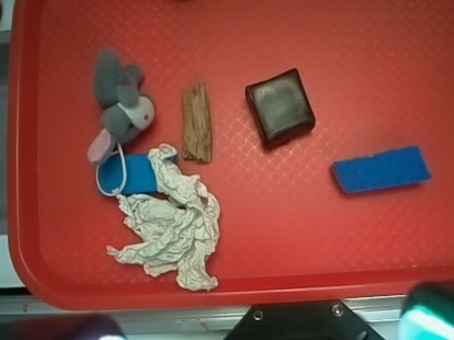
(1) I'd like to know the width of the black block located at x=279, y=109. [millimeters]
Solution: approx. 45 millimeters
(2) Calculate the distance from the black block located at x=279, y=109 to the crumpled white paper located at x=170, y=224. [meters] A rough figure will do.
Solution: approx. 0.12 meters
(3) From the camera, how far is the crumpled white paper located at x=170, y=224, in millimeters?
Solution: approx. 287 millimeters
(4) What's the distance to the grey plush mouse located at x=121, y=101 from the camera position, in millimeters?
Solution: approx. 276 millimeters
